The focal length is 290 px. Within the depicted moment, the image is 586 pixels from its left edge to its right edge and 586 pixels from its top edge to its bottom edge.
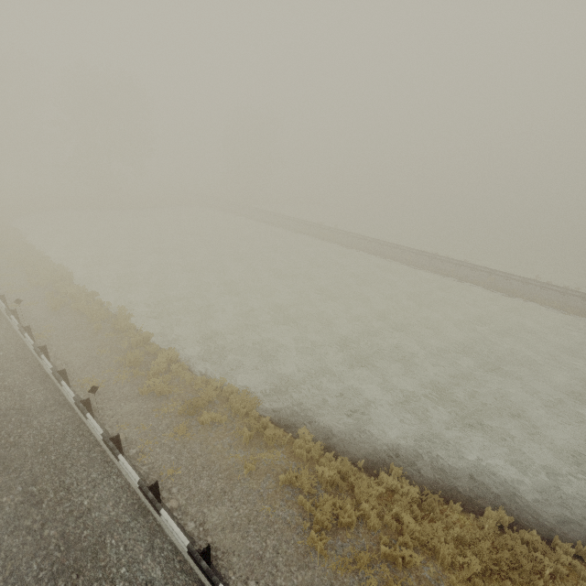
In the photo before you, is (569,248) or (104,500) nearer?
(104,500)

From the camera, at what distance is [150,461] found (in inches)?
341

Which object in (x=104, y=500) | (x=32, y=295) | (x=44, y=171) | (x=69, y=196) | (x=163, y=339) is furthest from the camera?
(x=44, y=171)

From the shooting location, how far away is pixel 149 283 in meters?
20.9

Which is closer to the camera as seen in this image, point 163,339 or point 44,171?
point 163,339

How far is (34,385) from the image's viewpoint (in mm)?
10516

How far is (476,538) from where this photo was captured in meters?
7.47

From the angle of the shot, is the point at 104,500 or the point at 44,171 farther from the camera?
the point at 44,171

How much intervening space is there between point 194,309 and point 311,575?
1431cm

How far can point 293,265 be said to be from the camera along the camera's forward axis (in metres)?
28.4

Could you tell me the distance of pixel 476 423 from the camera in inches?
474

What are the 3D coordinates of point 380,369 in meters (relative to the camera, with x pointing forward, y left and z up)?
(14.73, -4.39, -3.84)

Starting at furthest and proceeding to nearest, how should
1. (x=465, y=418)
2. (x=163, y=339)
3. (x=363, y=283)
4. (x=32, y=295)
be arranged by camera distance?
(x=363, y=283), (x=32, y=295), (x=163, y=339), (x=465, y=418)

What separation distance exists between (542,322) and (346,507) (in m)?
22.7

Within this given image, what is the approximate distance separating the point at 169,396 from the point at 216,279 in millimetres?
12985

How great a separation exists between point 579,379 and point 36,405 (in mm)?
24620

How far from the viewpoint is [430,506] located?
8.23 meters

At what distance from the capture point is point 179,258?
86.1 ft

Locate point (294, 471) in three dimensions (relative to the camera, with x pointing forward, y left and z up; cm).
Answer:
(837, -4, -509)
